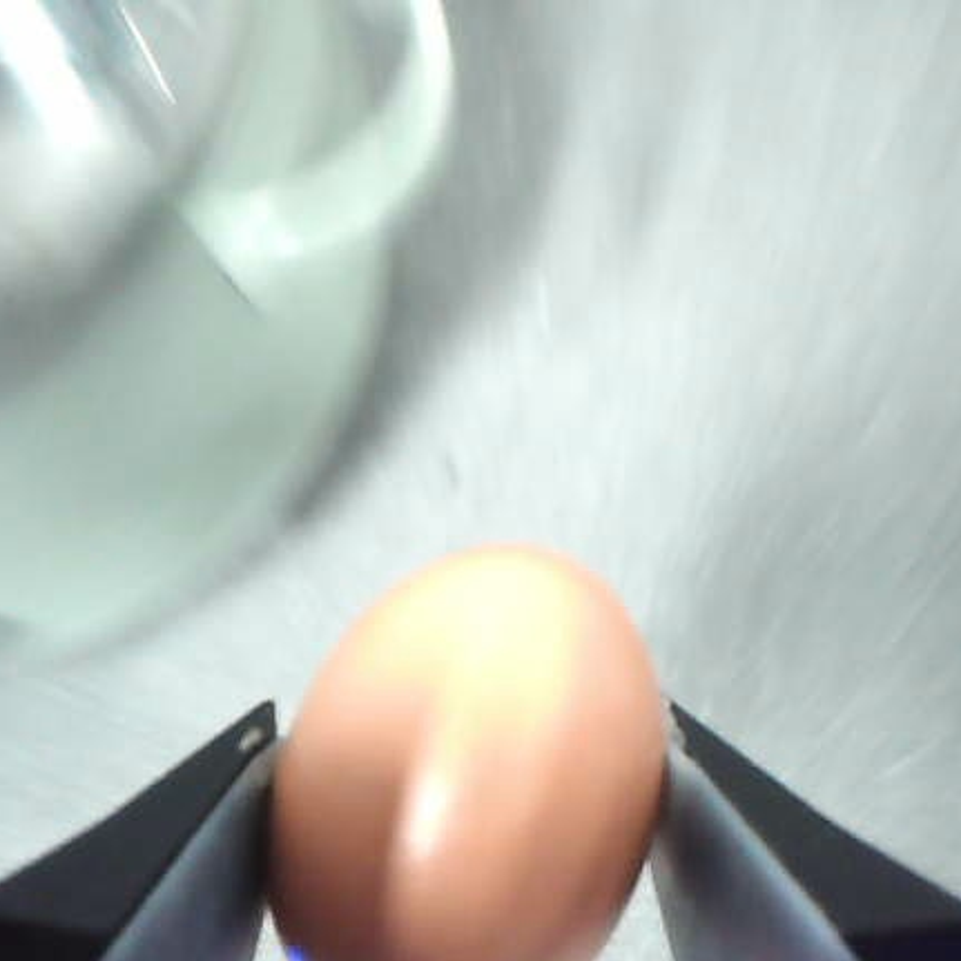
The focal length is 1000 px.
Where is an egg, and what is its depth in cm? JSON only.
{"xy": [469, 781], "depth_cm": 11.1}
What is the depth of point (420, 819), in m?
0.11
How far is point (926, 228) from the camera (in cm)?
30.4
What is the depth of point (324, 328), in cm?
23.8
